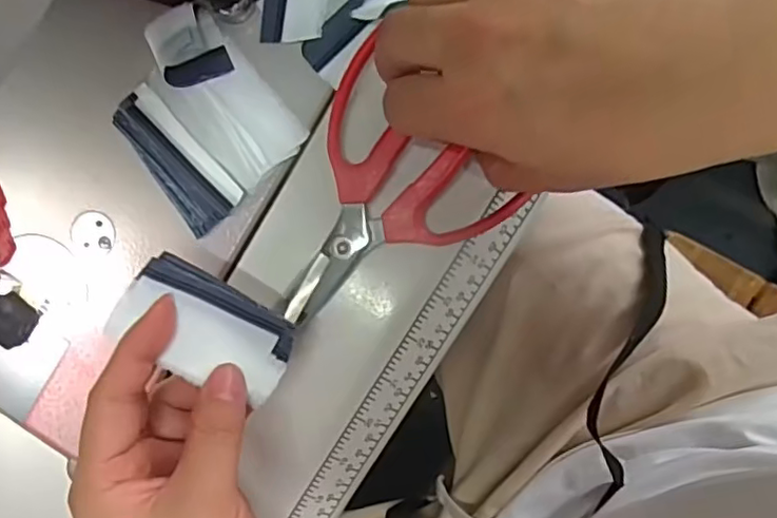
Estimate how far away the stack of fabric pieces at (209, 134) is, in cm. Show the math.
Endpoints: (162, 190), (306, 63)
Actual size ~ 9.5 cm
Size in pixels = sqrt((306 - 162)**2 + (190 - 63)**2) = 192 px
Focal length ~ 640 px
Distance from the camera = focal length * actual size / size in pixels = 640 * 9.5 / 192 = 31.7 cm
